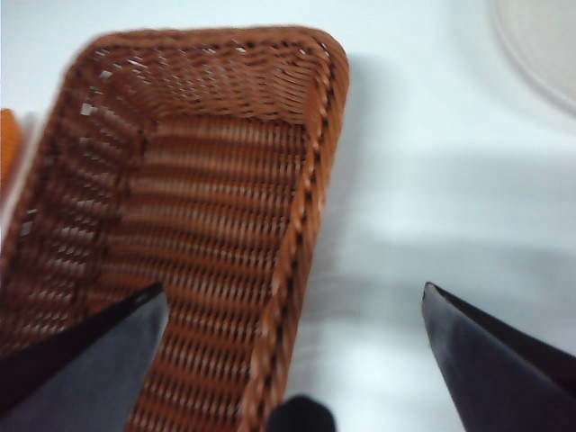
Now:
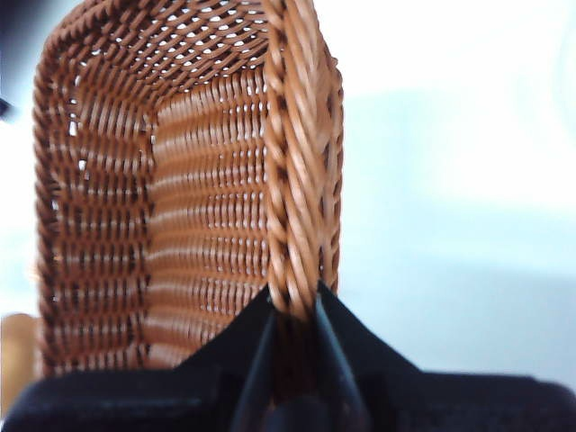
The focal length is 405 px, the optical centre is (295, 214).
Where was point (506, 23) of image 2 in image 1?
out of view
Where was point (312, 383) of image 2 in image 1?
moved
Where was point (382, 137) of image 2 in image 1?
hidden
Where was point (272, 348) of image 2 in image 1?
on the gripper
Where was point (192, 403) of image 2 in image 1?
on the gripper
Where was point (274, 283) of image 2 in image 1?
moved
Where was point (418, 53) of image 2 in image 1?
out of view
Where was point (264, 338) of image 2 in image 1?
on the gripper
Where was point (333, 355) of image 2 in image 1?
on the gripper
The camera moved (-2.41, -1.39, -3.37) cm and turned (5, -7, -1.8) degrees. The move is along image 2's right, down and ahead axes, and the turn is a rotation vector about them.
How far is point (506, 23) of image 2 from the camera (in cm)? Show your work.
Match in image 1: out of view, so can't triangulate
Depth ≈ 32.2 cm
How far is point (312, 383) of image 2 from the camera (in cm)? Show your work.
Match in image 1: it moved, so can't triangulate
Depth ≈ 11.2 cm
